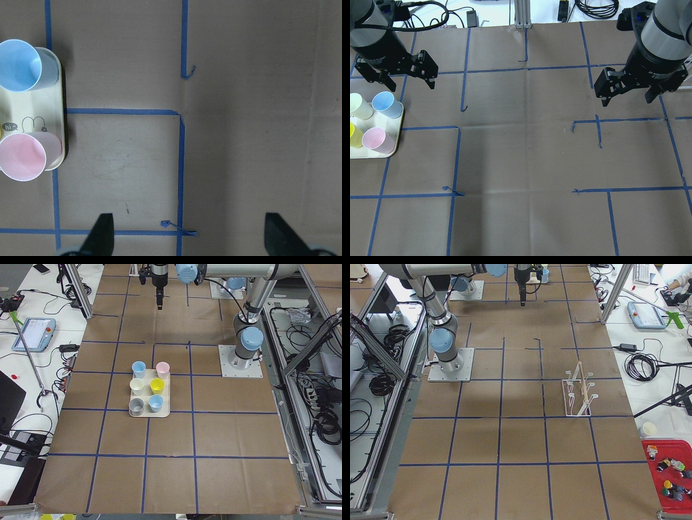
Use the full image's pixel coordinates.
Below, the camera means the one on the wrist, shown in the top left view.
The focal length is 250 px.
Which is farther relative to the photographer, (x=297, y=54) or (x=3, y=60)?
(x=297, y=54)

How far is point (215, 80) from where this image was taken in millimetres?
451

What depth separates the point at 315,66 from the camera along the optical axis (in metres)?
0.450

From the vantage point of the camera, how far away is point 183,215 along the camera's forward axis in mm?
486

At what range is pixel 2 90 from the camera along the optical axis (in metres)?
0.452

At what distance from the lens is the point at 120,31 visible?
43.8cm

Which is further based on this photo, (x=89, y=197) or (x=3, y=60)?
(x=89, y=197)

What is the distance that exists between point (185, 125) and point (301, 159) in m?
0.231

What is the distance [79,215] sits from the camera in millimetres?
484

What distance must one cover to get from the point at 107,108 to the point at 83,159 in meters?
0.109

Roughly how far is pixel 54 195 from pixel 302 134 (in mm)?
487

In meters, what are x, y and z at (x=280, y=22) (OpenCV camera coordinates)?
(0.191, -0.190, 0.439)

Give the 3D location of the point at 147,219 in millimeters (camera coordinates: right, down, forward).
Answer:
(-49, 178, 486)

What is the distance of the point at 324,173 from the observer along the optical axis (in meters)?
0.477

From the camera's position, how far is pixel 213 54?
445 millimetres

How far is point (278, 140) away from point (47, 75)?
419mm

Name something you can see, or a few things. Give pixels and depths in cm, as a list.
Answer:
- blue cup (19,64): 41.9 cm

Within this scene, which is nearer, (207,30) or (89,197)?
(207,30)
